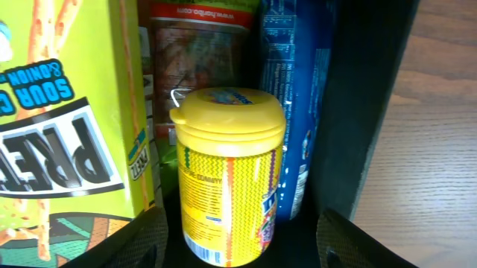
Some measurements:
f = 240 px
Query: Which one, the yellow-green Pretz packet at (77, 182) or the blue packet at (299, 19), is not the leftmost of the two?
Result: the blue packet
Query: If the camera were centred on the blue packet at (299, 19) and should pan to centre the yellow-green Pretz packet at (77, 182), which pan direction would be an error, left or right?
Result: right
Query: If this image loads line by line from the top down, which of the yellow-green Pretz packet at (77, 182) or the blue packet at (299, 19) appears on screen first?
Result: the blue packet
